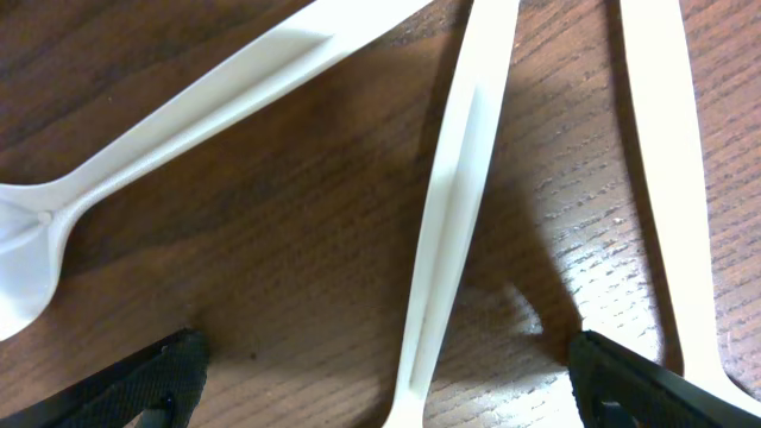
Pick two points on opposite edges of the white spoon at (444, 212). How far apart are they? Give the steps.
Real size ≈ 1.2 cm
Endpoints: (424, 208), (474, 218)
Apparent size = √((474 − 424)² + (218 − 208)²) = 51 px
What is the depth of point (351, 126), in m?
0.083
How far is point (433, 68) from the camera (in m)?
0.080
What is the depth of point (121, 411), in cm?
6.8
